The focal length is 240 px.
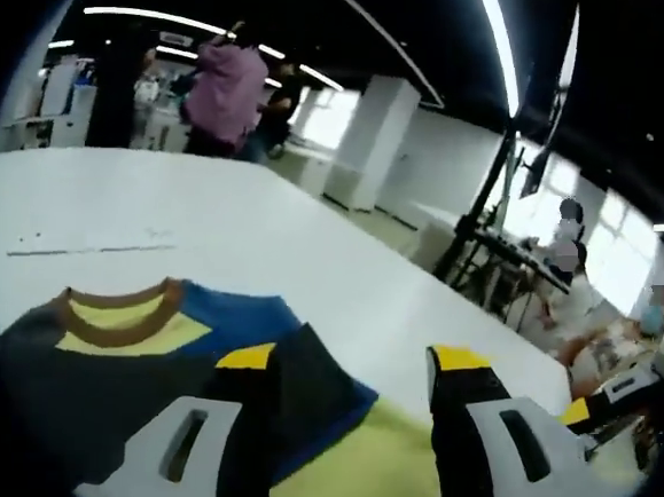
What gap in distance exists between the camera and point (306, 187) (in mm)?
2903

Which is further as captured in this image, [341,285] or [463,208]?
[463,208]

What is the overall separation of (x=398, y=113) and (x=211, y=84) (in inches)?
145.56

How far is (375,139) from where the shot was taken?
3.94 metres

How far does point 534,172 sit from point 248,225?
4.908 ft

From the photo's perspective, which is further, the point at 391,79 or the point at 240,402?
the point at 391,79

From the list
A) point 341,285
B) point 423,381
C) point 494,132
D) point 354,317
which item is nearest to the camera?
point 423,381

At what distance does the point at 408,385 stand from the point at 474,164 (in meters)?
4.74

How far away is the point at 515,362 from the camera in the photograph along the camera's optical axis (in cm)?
27.7

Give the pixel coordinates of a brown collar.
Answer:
(118, 317)

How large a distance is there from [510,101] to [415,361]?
353.6 cm

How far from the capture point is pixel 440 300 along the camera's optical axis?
406 mm

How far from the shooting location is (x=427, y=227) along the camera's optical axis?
2.02 metres

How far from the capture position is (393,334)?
0.28 meters

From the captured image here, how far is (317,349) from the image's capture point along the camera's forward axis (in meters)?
0.19

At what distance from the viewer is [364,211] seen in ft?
14.92

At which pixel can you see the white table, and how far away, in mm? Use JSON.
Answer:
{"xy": [204, 217], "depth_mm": 369}

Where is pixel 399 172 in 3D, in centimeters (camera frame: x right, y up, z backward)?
(138.0, 157.8, -473.0)

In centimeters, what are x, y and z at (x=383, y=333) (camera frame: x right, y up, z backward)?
(6.0, -10.2, -27.3)
